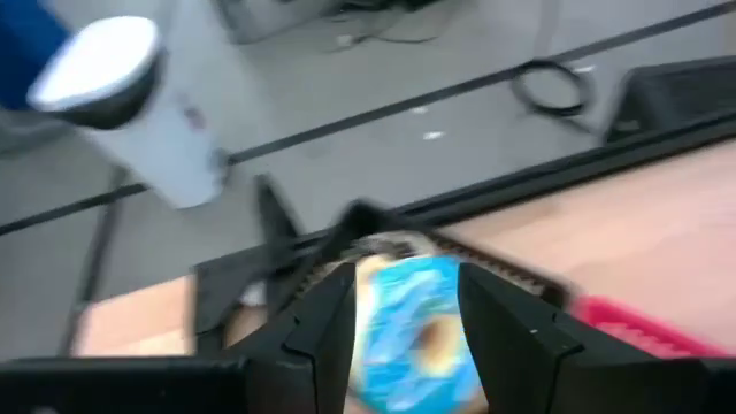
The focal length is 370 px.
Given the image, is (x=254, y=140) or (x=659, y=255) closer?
(x=659, y=255)

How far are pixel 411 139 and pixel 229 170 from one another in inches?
32.96

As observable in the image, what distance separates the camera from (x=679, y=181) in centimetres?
28.5

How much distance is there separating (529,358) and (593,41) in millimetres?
2091

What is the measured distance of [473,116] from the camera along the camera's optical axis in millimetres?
1580

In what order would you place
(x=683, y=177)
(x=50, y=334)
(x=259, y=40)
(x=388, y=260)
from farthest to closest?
(x=259, y=40)
(x=50, y=334)
(x=683, y=177)
(x=388, y=260)

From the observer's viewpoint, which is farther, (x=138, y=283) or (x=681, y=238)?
(x=138, y=283)

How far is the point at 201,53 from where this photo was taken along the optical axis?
240.4 cm

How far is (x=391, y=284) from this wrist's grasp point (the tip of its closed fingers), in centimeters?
7.1

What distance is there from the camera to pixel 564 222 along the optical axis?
0.937ft

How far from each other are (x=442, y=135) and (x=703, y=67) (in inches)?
35.78

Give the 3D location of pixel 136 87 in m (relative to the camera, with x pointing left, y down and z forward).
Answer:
(0.698, -0.367, 1.098)

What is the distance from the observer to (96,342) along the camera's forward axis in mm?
313

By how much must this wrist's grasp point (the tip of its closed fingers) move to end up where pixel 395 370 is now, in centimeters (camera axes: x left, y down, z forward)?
(-0.1, 5.5, 6.3)

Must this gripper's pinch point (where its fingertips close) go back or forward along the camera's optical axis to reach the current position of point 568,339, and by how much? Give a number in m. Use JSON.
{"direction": "back", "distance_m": 0.047}

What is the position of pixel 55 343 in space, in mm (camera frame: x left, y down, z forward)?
(1164, 487, 1362)

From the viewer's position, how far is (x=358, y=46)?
2.092 meters

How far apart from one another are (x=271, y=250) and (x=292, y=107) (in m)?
1.728

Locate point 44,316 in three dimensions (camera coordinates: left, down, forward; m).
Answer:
(1.281, 0.413, 1.446)

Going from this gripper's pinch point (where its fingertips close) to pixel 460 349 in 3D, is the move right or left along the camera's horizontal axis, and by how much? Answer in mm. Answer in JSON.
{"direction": "right", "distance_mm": 33}

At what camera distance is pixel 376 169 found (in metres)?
1.522

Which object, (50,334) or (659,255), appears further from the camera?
(50,334)

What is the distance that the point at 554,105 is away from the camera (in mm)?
1488

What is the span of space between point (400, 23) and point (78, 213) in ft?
6.395

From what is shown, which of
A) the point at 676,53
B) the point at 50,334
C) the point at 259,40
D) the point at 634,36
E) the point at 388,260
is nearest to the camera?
the point at 388,260

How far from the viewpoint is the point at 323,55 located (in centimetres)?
211.0

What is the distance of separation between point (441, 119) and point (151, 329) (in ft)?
4.870
